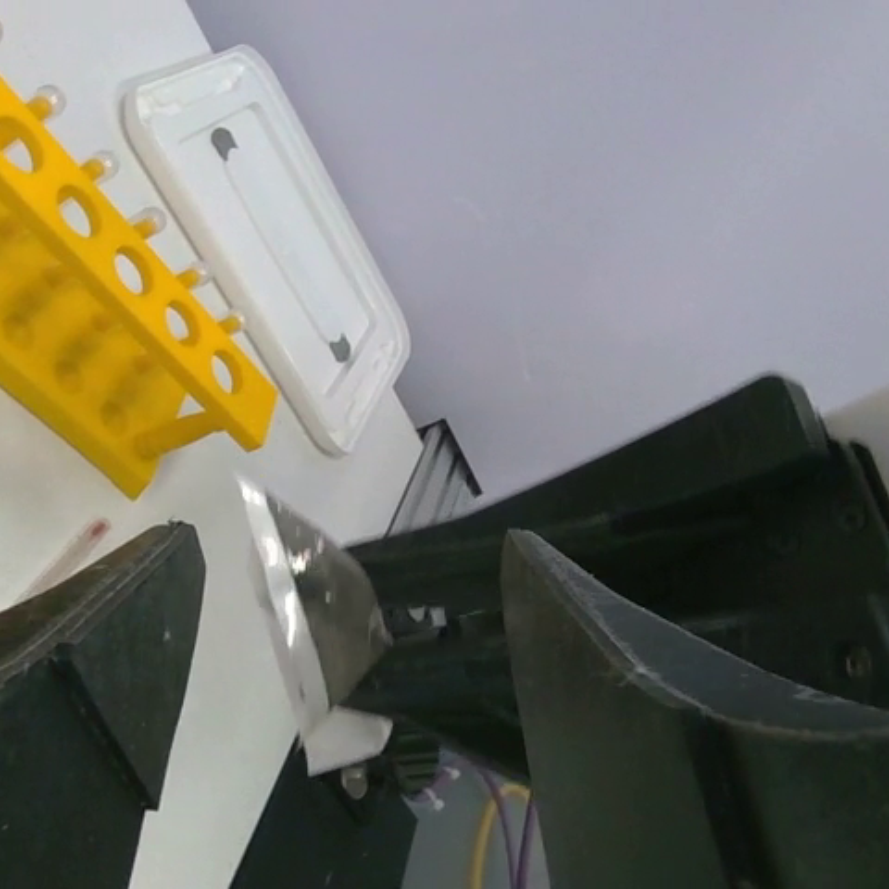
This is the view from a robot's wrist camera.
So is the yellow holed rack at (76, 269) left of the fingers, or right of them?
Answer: left
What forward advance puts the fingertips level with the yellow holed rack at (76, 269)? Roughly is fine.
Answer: 17 cm
